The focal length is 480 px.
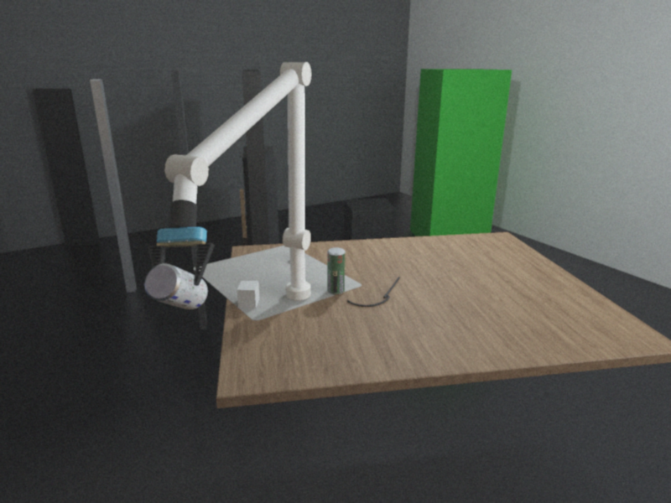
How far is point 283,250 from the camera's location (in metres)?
1.771

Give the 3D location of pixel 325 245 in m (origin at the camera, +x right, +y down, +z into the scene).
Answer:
(-0.040, -0.024, 1.825)

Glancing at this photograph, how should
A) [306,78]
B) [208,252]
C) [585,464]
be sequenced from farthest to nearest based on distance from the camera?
[585,464]
[306,78]
[208,252]

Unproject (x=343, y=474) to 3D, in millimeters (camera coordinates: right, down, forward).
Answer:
(32, 890, 1910)

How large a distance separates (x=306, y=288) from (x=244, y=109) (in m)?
0.553

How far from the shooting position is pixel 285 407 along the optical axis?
2.274m

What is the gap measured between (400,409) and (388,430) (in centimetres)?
15.6

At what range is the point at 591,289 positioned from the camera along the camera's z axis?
147.7cm

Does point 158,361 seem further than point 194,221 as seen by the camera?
Yes

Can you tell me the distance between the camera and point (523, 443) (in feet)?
6.779

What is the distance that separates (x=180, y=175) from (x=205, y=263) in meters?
0.181

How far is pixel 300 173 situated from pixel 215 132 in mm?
328

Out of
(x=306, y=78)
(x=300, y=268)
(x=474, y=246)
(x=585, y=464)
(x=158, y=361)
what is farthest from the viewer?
(x=158, y=361)

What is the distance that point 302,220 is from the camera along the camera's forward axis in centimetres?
132.9

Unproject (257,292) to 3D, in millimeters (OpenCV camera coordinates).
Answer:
(-224, 120, 1380)

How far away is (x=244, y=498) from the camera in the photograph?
180.1 centimetres

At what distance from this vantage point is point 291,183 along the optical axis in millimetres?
1290

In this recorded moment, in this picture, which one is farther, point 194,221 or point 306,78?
point 306,78

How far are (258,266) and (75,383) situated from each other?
147.5 centimetres

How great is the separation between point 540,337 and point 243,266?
0.948 metres

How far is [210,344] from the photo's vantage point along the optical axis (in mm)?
2776

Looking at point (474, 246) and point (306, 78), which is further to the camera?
point (474, 246)

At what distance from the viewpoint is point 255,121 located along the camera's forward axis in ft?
3.529
